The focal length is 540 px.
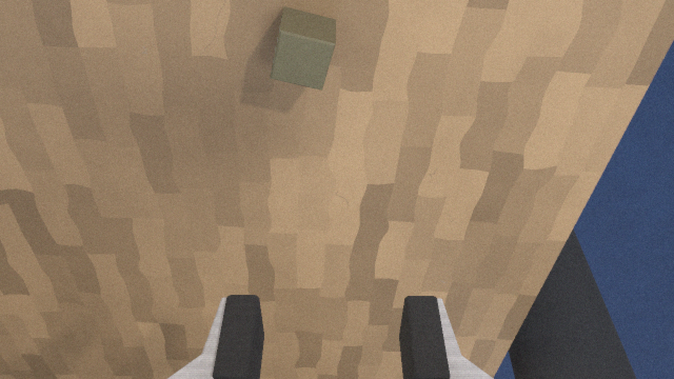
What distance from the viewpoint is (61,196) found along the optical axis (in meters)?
0.292

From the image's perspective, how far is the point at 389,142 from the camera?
266 mm

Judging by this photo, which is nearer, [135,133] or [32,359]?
[135,133]

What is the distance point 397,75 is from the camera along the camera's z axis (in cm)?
24.0

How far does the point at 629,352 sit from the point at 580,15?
208.9 centimetres

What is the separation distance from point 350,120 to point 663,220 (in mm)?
1522

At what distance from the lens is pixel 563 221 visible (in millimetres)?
304

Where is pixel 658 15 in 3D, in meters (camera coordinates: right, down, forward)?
(0.130, -0.071, 0.221)

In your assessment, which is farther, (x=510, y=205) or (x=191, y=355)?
(x=191, y=355)

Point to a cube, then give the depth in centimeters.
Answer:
(303,48), 20.8 centimeters

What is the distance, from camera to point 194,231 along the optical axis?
1.020 ft

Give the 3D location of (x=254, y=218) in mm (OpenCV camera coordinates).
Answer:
(-46, 16, 303)

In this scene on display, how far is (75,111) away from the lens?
254mm

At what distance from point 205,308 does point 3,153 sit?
0.156 meters

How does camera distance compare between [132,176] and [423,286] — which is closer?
[132,176]

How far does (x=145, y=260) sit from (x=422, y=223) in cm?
16.7

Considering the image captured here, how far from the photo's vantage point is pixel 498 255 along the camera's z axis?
324 millimetres

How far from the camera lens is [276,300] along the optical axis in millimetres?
357
